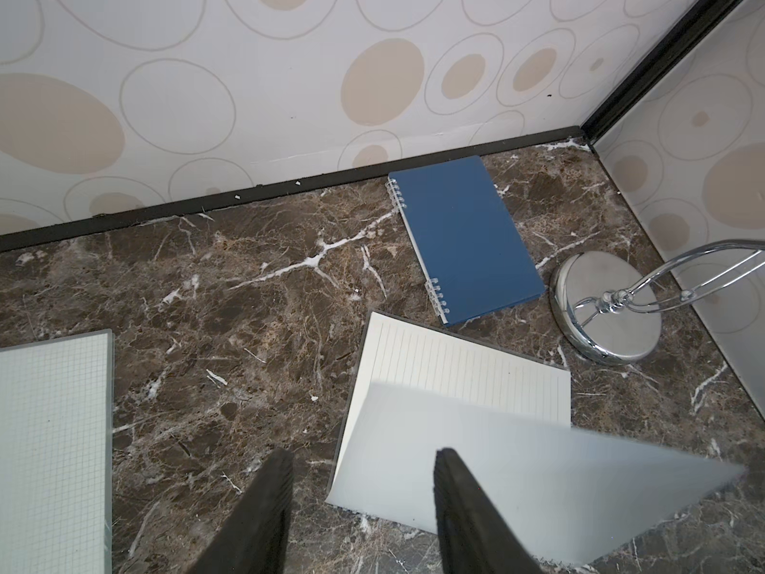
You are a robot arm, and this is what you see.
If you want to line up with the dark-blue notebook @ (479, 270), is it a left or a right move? The answer is right.
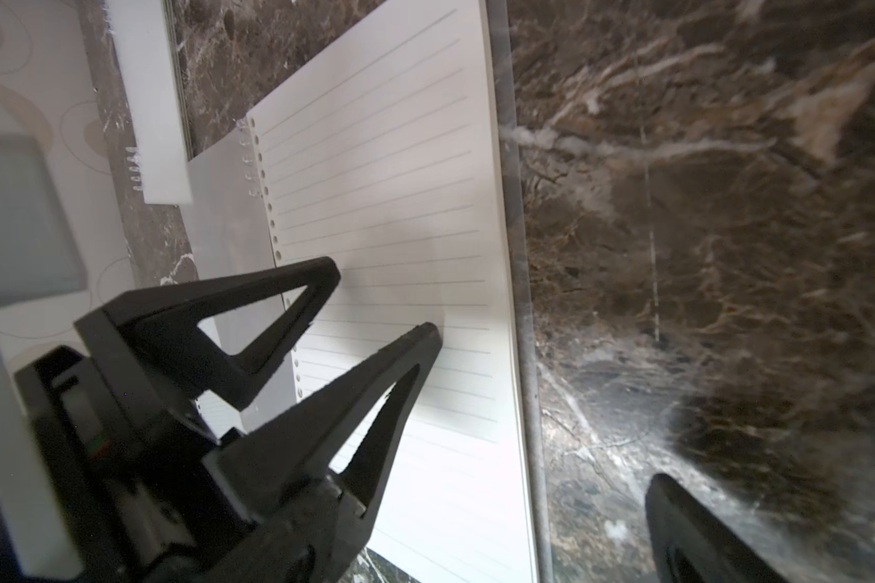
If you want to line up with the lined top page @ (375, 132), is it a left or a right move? The answer is left.
